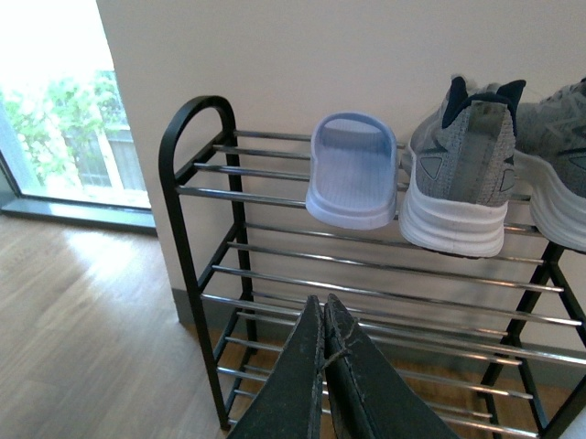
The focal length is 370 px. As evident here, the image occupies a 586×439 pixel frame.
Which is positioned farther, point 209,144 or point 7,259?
point 7,259

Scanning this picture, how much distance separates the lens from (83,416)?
77.0 centimetres

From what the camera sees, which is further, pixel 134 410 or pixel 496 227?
pixel 134 410

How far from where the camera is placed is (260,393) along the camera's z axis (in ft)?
0.214

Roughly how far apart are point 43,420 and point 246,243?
59.8 cm

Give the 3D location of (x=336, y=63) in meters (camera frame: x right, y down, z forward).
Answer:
(0.057, -0.212, 0.480)

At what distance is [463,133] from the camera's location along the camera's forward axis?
0.250 metres

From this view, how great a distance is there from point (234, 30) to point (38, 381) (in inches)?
35.38

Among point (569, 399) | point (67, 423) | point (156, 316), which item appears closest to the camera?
point (569, 399)

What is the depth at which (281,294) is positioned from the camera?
74.5cm

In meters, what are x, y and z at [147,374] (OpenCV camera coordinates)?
(-0.345, 0.358, 0.858)

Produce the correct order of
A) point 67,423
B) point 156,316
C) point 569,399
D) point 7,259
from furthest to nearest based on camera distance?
point 7,259 > point 156,316 > point 67,423 > point 569,399

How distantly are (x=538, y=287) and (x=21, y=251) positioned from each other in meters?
1.575

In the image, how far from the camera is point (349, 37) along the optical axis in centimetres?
46.0

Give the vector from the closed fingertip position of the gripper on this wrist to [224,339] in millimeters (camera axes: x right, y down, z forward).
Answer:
(-128, 181, 539)

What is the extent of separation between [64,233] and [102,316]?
1.853ft

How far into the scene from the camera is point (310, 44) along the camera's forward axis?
0.474 metres

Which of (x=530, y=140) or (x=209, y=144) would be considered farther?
(x=209, y=144)

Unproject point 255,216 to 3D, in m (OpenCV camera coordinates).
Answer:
(-0.066, -0.013, 0.647)

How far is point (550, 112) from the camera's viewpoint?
35.0cm

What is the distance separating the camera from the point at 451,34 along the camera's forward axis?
43.6 cm

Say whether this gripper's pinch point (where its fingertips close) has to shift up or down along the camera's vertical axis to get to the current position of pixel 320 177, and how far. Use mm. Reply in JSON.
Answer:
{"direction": "up", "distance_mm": 69}

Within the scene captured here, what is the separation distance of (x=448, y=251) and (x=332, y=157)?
0.593 feet

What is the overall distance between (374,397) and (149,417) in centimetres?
85.0

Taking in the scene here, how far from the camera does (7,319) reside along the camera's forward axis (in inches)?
40.91

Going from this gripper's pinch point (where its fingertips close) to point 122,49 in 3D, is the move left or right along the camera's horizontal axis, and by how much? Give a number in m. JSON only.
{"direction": "left", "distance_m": 0.260}

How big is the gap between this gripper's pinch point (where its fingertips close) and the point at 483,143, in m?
0.204
